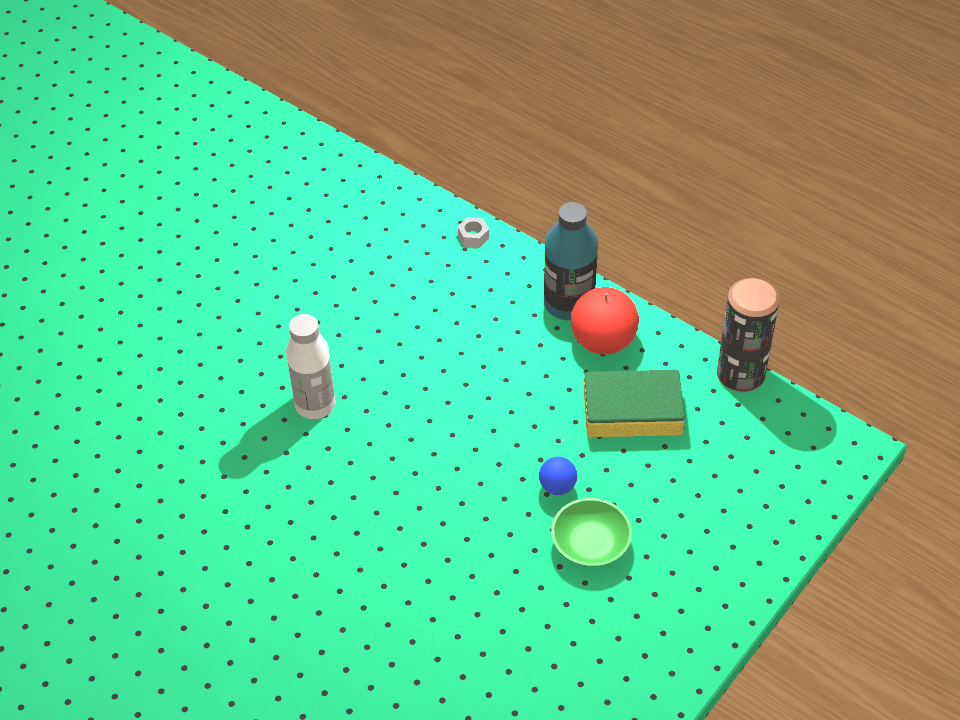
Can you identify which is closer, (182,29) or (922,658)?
(922,658)

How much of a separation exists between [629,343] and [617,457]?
0.14 meters

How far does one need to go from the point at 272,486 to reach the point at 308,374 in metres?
0.12

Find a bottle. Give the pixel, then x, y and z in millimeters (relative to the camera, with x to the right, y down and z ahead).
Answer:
(569, 260), at (97, -108, 1833)

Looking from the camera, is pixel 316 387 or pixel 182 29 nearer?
pixel 316 387

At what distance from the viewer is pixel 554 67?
3.35m

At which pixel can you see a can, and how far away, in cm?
(747, 334), 176.4 cm

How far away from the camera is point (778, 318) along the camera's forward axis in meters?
2.93

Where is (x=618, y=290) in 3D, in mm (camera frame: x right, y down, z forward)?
(152, -76, 1858)

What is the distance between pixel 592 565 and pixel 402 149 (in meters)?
1.66

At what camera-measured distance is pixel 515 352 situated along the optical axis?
6.177 ft

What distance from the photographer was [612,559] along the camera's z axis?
5.539ft

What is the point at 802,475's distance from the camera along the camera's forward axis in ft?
5.82

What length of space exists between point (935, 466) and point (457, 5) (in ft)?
4.60

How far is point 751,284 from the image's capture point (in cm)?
176.3

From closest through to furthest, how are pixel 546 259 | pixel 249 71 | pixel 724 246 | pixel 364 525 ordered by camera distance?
pixel 364 525 < pixel 546 259 < pixel 724 246 < pixel 249 71

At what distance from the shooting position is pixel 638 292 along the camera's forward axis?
2972mm

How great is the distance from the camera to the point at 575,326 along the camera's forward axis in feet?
6.07

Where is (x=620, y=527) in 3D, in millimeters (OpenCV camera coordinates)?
(143, 170, 1723)
